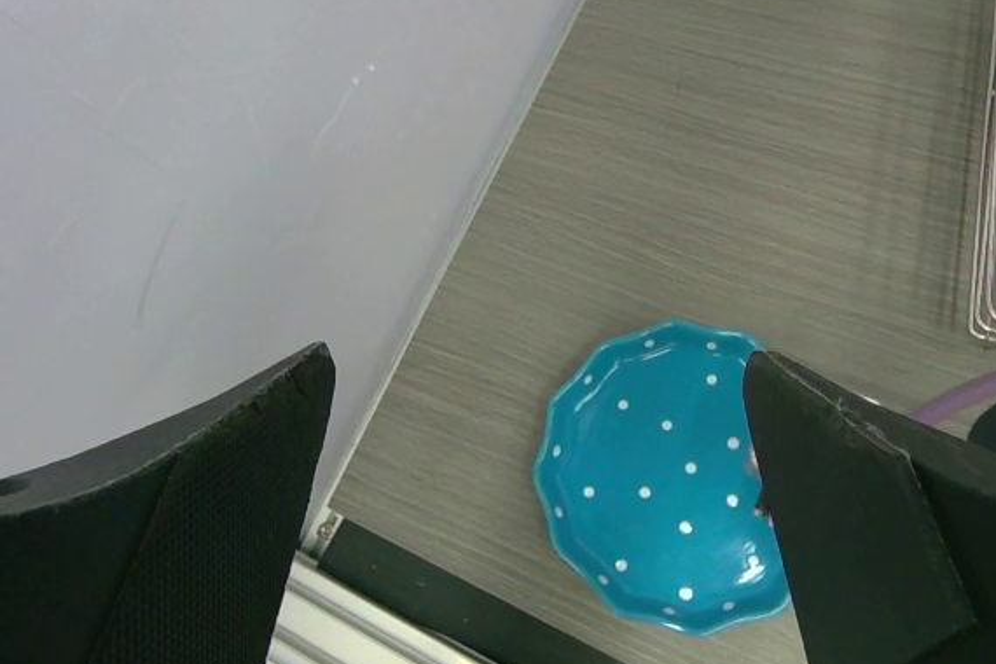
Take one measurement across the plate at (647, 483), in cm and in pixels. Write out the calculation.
Physical size ~ 18.7 cm
Edge pixels: (637, 335), (673, 628)
Size in the image = sqrt((673 - 637)**2 + (628 - 335)**2) = 295 px
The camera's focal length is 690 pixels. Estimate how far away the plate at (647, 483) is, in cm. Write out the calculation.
Distance from the camera = focal length * physical size / size in the image = 690 * 18.7 / 295 = 43.7 cm
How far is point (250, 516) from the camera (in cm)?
10.5
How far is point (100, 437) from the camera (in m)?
0.33
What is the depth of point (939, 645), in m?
0.08
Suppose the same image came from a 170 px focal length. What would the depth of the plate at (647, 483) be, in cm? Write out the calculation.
Distance from the camera = focal length * physical size / size in the image = 170 * 18.7 / 295 = 10.8 cm
